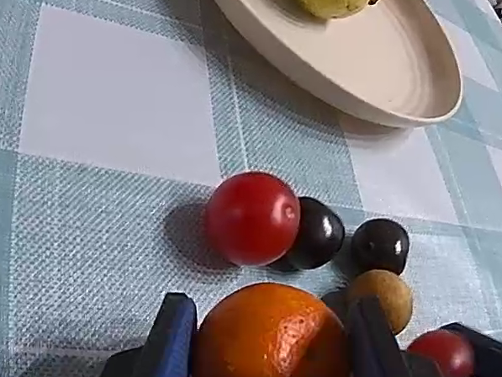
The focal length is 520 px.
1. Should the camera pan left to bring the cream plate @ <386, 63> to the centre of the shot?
no
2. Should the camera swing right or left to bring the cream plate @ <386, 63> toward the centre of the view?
right
